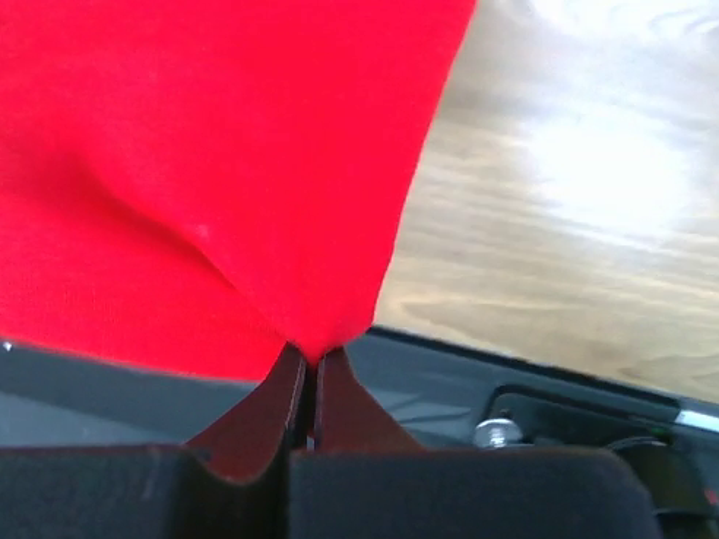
<question>Which one is more distant from the lens: the spot at pixel <252, 491> or the spot at pixel <440, 342>? Reply in plain English.</question>
<answer>The spot at pixel <440, 342> is deeper.</answer>
<question>In terms of distance to the camera, which is greater: the spot at pixel <151, 422> or the spot at pixel <452, 346>? Reply in plain English.</question>
<answer>The spot at pixel <151, 422>.</answer>
<question>Which one is more in the foreground, the spot at pixel <694, 362> or the spot at pixel <281, 25>? Reply in plain English.</question>
<answer>The spot at pixel <281, 25> is closer.</answer>
<question>For the log: distance between the spot at pixel <252, 491> and the spot at pixel <440, 342>? Reply in plain English.</question>
<answer>Straight line: 0.308 m.</answer>
<question>Could you estimate how far the spot at pixel <29, 400> is from the camera? Reply in plain English.</question>
<answer>Around 0.411 m.</answer>
<question>Distance, the spot at pixel <29, 400> to the spot at pixel <151, 422>? Reply in plain English.</question>
<answer>About 0.094 m apart.</answer>
<question>Using depth, how far is the spot at pixel <281, 25> from the spot at pixel <452, 346>? Reply in plain English.</question>
<answer>They're about 0.204 m apart.</answer>
